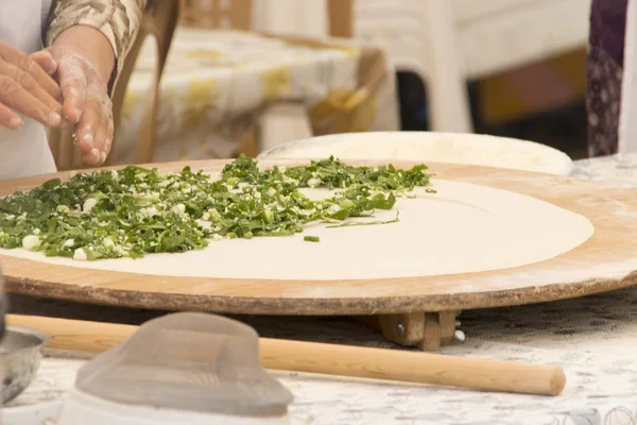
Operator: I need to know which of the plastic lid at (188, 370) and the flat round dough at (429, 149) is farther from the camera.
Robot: Farther: the flat round dough
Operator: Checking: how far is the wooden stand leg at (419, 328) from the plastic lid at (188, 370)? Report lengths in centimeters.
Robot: It's about 39.2 centimeters.
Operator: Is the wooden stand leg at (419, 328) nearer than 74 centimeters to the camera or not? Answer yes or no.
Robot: no
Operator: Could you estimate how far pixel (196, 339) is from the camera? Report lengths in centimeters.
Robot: Pixel (196, 339) sits about 130.9 centimeters away.
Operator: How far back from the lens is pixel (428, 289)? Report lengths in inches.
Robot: Maybe 64.4 inches.
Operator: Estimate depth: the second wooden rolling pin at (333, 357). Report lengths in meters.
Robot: 1.473 meters from the camera.
